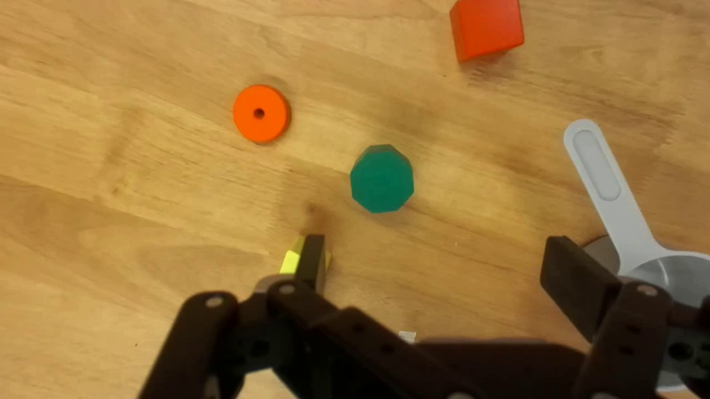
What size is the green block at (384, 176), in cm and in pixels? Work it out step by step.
True size ≈ 3.8 cm
Endpoints: (361, 204), (403, 155)
Size in the image = √((403 − 361)² + (204 − 155)²) = 65 px
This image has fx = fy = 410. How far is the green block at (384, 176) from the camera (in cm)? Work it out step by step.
Depth = focal length × true size / size in the image = 410 × 3.8 / 65 = 24.0 cm
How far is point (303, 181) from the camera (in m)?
0.28
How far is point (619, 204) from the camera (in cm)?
21.4
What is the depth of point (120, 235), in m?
0.30
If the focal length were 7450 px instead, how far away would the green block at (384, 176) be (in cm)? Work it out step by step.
Depth = focal length × true size / size in the image = 7450 × 3.8 / 65 = 435.5 cm
